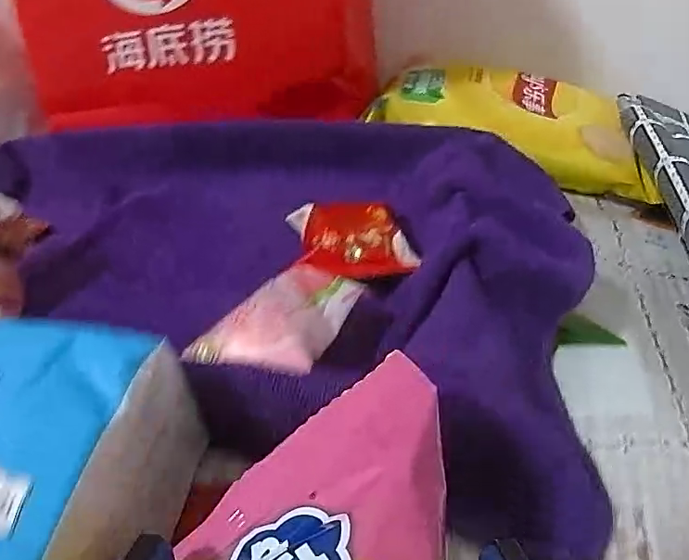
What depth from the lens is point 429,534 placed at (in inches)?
3.88

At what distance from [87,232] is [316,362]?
0.642ft

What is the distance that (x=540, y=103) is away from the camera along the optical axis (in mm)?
345

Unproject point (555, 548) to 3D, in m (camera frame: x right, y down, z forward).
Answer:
(0.063, 0.075, 0.145)

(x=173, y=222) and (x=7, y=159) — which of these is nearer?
(x=173, y=222)

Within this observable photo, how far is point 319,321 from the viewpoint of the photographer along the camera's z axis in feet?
0.62

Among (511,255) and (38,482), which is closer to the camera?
(38,482)

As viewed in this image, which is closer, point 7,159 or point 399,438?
point 399,438

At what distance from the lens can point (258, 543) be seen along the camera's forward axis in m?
0.10

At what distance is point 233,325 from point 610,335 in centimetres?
15.3

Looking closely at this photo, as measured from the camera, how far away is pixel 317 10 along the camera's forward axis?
29.3 cm

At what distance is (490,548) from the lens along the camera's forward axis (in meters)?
0.10

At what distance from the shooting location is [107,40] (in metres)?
0.33

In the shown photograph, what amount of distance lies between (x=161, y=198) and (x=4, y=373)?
20.7 centimetres

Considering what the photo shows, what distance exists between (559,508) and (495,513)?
0.02m

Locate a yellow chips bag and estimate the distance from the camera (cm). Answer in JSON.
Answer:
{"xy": [519, 123], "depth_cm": 32.8}

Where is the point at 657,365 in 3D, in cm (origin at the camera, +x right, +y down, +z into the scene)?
(12.9, 2.9, 20.8)

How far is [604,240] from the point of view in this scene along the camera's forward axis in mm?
287
